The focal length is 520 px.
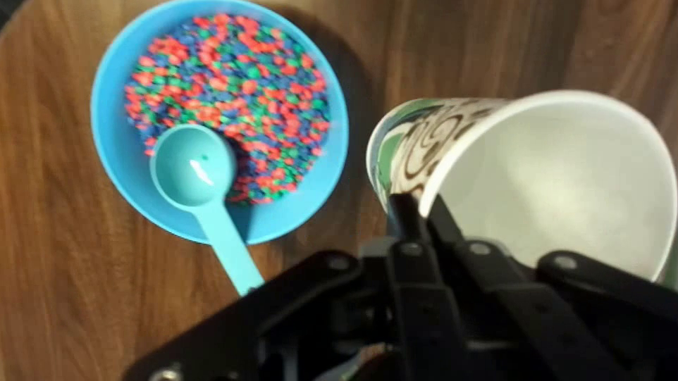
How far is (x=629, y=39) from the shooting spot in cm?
37.9

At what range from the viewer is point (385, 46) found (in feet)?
1.26

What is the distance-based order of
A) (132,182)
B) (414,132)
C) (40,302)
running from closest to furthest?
(414,132)
(132,182)
(40,302)

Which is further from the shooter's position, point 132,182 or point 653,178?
point 132,182

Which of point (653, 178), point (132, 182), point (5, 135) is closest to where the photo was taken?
point (653, 178)

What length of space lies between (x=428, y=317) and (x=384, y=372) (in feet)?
0.04

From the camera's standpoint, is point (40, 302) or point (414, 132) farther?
point (40, 302)

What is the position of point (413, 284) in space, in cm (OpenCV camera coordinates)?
(1.5, 1.9, 10.7)

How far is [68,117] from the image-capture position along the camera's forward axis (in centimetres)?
41.6

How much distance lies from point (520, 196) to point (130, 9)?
318 millimetres

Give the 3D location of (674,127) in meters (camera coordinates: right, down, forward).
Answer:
(0.255, -0.048, 0.403)

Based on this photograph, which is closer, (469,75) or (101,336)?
(469,75)

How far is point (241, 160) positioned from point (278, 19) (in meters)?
0.11

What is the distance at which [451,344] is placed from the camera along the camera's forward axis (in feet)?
0.29

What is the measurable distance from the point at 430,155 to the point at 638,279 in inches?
2.87

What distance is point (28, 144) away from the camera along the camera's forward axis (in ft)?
1.40

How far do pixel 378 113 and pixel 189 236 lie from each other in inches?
6.75

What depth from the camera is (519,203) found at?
21.7 centimetres

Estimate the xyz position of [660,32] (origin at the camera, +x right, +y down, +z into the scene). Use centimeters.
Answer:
(23.0, -11.4, 37.7)

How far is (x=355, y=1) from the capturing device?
0.37m

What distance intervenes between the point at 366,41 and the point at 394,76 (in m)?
0.03

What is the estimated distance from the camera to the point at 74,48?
0.40 m

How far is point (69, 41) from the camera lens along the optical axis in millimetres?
393
